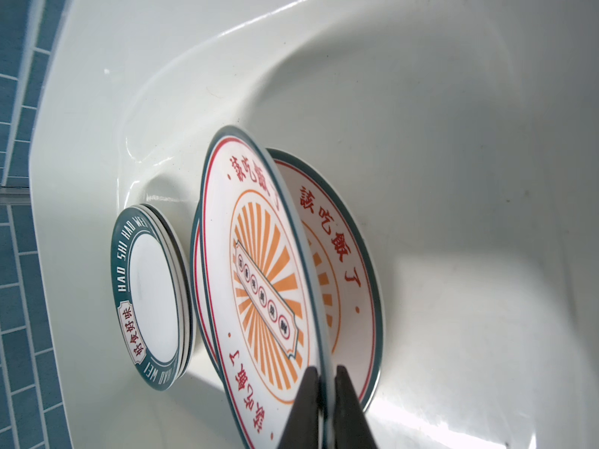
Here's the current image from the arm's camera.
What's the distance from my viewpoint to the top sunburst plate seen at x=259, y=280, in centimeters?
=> 15.5 centimeters
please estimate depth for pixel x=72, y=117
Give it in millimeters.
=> 247 millimeters
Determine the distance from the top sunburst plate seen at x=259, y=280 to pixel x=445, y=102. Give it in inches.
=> 5.0 inches
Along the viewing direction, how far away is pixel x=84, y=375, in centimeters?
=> 31.2 centimeters
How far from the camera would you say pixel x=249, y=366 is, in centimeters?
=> 17.7 centimeters
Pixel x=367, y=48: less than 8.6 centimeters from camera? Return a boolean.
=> false
